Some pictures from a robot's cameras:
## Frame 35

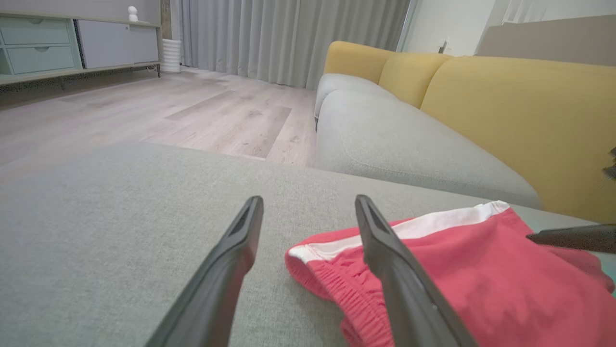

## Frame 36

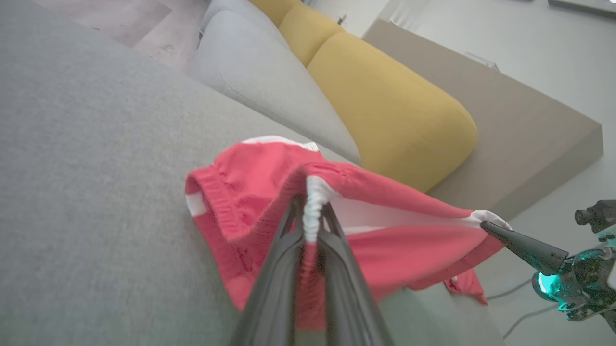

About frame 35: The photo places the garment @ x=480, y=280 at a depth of 19.0 centimeters.
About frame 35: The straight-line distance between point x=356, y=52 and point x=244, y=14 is 172.8 centimeters.
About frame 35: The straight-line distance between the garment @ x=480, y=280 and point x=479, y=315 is 4.2 centimeters.
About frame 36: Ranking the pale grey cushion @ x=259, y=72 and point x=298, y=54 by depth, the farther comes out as point x=298, y=54.
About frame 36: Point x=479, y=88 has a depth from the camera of 96.3 centimeters.
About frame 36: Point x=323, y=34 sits 157.2 centimeters from the camera.
